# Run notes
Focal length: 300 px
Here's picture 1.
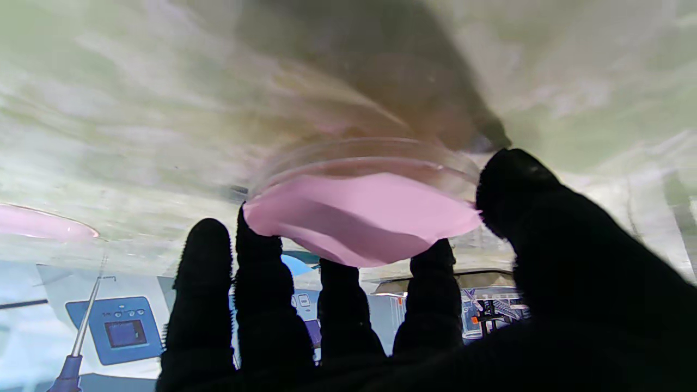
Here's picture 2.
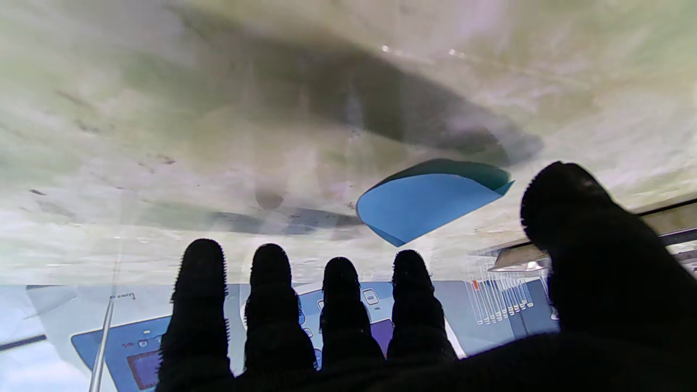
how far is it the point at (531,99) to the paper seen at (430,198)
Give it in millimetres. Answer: about 57 millimeters
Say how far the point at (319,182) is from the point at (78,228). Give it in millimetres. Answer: about 126 millimeters
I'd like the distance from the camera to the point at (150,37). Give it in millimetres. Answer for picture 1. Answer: about 63 millimeters
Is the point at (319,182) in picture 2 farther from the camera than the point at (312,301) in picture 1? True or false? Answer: false
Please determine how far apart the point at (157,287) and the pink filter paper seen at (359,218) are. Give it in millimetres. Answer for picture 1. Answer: about 576 millimeters
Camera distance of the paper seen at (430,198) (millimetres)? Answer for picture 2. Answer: about 132 millimeters
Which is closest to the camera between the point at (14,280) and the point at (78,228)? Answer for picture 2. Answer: the point at (78,228)
